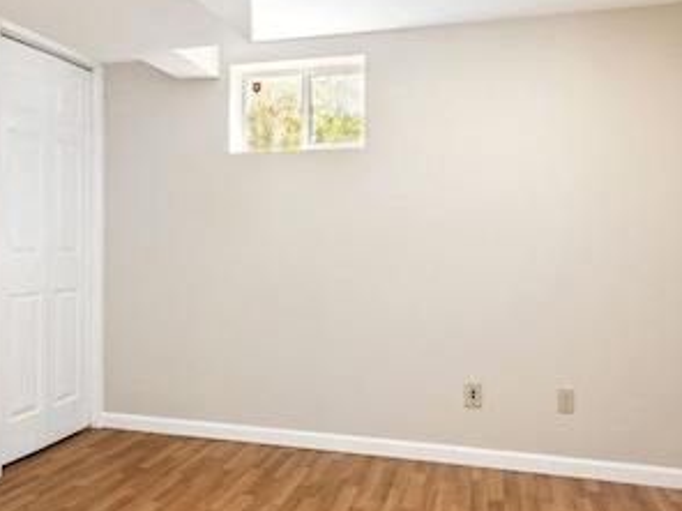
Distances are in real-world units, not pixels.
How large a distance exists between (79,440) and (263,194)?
185 cm

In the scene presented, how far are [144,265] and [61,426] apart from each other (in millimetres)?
1069

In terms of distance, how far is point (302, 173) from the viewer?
3.75 m

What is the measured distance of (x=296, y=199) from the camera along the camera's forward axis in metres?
3.77

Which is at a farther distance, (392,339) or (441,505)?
(392,339)

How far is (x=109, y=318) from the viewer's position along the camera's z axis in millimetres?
4051

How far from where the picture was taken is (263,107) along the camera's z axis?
12.9 feet

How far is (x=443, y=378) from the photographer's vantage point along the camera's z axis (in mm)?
3637

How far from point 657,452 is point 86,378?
323 centimetres

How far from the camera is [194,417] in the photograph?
3.95m

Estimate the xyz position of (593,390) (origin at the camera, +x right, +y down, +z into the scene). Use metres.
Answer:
(1.26, 0.68, 3.50)

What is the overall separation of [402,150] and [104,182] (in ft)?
6.21

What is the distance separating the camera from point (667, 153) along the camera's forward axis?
3379mm

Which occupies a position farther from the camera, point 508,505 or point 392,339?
point 392,339

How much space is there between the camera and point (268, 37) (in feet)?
12.2

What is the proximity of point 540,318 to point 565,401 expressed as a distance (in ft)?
1.44

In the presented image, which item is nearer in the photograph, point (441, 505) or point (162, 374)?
point (441, 505)

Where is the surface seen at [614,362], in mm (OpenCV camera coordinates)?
(1360, 534, 3477)

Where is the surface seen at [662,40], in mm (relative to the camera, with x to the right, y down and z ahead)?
(1574, -1080, 3356)

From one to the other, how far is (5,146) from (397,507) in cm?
264

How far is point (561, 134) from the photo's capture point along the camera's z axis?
11.4 feet
